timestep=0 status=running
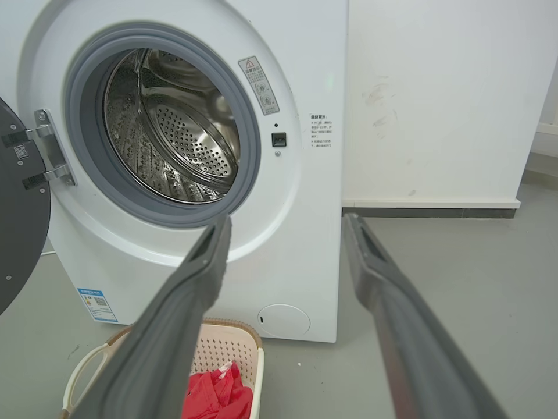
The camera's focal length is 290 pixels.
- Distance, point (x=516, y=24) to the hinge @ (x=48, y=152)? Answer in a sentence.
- I'd say 47.5 inches.
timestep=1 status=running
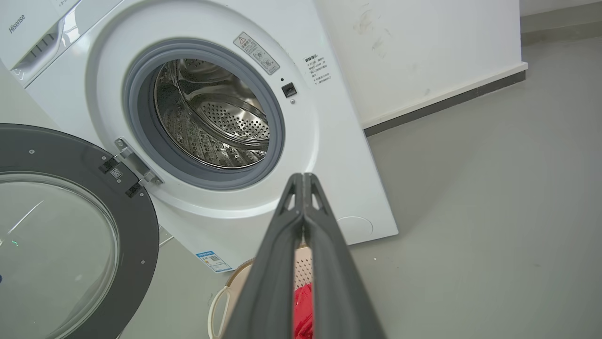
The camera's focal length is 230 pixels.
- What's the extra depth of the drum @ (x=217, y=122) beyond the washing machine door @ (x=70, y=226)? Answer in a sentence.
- My estimate is 19.9 inches.
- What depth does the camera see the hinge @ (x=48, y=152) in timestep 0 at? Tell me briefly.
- Maybe 20.0 inches.
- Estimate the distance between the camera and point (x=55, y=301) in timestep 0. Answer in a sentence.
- The depth is 34.5 inches.
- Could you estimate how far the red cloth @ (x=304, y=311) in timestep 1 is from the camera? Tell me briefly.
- 19.9 inches.
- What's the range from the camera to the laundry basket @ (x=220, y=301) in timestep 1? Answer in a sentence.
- Its depth is about 21.8 inches.
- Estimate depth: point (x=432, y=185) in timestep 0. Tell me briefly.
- Around 41.1 inches.
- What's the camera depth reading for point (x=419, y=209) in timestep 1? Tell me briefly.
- Estimated at 27.2 inches.
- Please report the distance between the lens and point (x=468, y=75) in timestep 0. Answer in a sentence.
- It's 34.1 inches away.
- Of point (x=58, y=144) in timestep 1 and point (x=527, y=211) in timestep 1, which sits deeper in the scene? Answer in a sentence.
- The more distant is point (x=527, y=211) in timestep 1.
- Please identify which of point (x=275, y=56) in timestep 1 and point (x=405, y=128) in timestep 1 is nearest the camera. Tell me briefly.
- Should be point (x=275, y=56) in timestep 1.
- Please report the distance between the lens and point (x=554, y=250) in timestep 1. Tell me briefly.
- 18.1 inches.
